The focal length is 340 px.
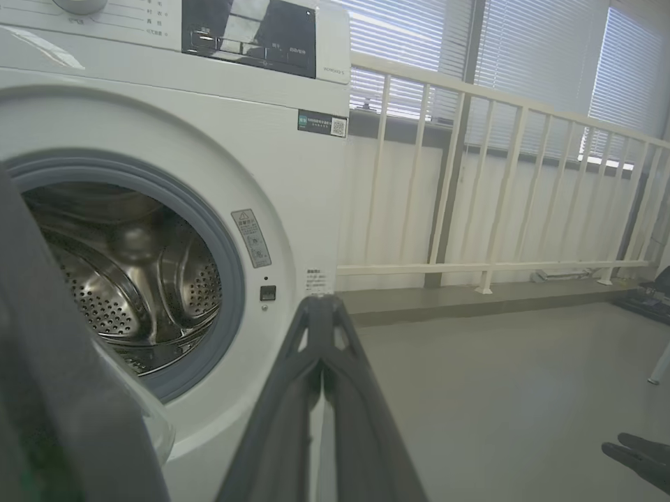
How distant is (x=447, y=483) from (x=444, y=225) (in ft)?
3.40

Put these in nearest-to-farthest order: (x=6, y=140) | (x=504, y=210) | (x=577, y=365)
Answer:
(x=6, y=140), (x=577, y=365), (x=504, y=210)

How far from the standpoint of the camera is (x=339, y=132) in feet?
1.46

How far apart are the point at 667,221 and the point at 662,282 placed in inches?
16.53

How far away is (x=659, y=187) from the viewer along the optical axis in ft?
6.67

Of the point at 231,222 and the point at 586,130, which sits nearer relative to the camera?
the point at 231,222

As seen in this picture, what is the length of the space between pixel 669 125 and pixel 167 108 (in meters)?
2.89

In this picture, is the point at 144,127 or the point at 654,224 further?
the point at 654,224

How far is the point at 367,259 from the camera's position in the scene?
1485mm

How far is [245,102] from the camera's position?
1.290ft

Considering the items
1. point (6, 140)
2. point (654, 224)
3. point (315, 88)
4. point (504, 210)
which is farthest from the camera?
point (654, 224)

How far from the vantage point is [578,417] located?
38.29 inches

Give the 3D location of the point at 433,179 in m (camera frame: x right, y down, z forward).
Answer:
(0.418, -0.301, 1.473)

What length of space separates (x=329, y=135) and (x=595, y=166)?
76.45 inches

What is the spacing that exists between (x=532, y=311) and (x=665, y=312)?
69.4cm

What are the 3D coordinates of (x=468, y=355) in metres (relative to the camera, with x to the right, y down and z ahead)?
(0.485, 0.382, 1.272)

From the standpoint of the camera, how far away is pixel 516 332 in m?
1.48

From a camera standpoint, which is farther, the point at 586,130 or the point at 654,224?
the point at 654,224

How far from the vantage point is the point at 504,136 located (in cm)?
150.6

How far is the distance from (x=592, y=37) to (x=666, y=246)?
1.37 m

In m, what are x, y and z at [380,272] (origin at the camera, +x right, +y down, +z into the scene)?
(0.188, 0.095, 1.443)

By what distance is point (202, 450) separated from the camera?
1.556 ft

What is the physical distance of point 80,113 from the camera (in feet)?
1.12
